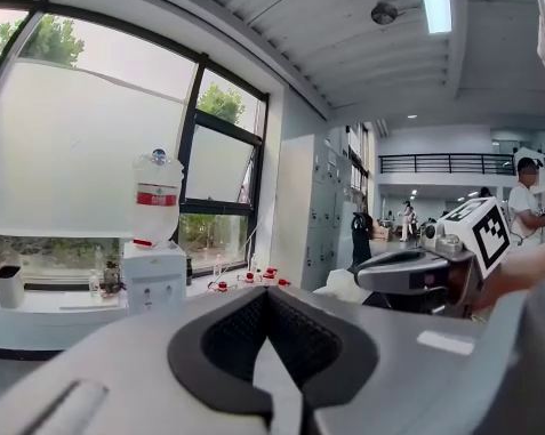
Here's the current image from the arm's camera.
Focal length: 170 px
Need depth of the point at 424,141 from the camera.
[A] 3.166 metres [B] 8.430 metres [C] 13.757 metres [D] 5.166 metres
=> [D]
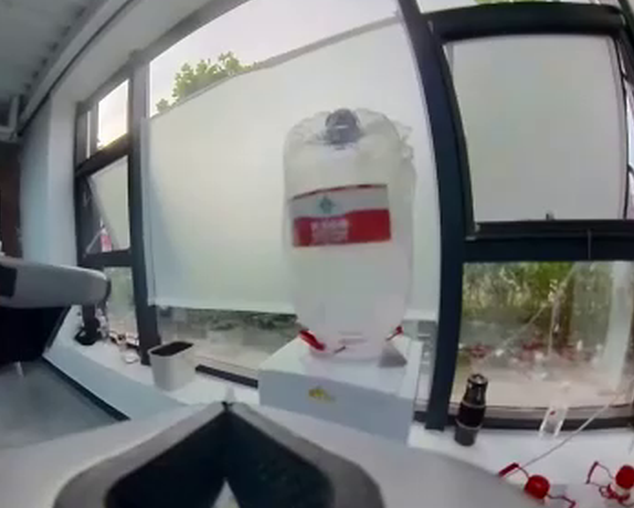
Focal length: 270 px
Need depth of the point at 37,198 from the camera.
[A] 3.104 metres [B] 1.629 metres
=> [B]
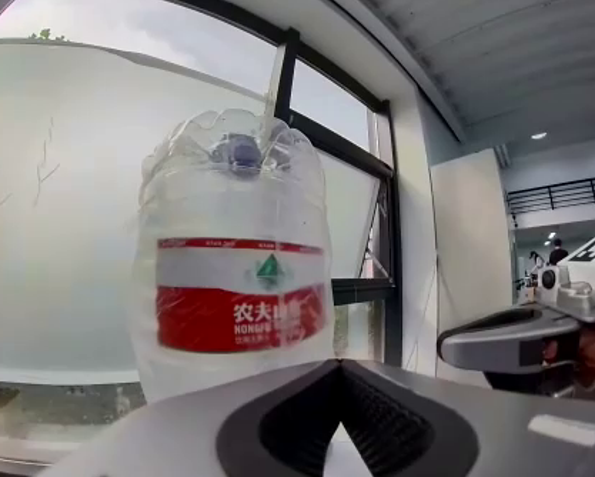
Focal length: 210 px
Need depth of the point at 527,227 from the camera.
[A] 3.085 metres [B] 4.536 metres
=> [B]
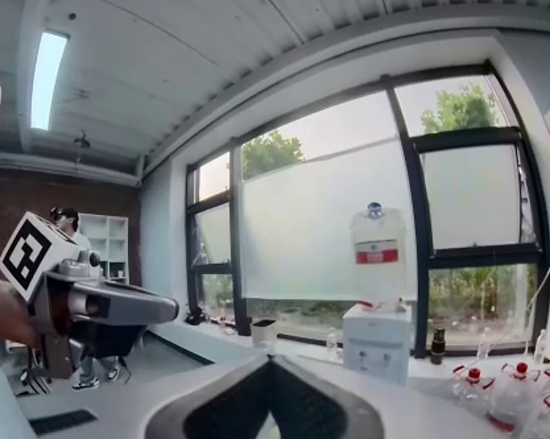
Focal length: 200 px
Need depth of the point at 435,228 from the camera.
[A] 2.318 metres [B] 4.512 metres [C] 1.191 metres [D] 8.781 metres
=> [C]
